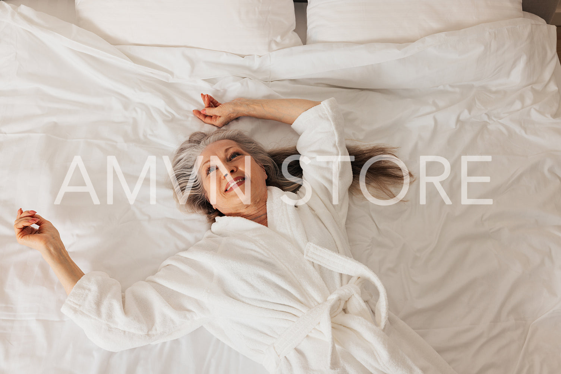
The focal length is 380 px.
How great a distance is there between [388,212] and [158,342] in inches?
32.1

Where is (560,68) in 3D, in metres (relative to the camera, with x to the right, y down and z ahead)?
(1.10, -0.47, 1.51)

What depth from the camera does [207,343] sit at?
1094 mm

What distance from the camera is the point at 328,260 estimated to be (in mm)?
1062

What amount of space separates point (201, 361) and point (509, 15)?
167 cm

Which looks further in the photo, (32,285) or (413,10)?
(413,10)

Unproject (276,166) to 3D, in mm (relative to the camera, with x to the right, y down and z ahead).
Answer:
(-16, -75, 1387)

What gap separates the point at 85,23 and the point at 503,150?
64.6 inches

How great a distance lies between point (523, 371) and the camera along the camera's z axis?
3.32 feet

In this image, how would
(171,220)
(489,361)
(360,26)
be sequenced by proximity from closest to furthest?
1. (489,361)
2. (171,220)
3. (360,26)

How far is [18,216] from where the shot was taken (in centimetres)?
109

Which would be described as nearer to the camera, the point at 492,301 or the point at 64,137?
the point at 492,301

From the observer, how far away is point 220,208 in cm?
122

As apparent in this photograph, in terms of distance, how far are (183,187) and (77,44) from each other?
0.67 m

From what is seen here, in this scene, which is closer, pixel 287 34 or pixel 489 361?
pixel 489 361

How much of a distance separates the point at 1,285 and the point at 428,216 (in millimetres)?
1315

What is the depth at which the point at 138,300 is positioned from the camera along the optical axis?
1.07 metres

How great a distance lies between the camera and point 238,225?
1.19m

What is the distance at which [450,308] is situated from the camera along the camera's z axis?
113cm

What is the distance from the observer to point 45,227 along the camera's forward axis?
1.09 metres

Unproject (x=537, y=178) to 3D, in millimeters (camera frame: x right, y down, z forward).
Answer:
(876, -29, 1301)

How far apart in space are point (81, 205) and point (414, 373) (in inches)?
43.2

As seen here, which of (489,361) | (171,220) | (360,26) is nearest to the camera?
(489,361)
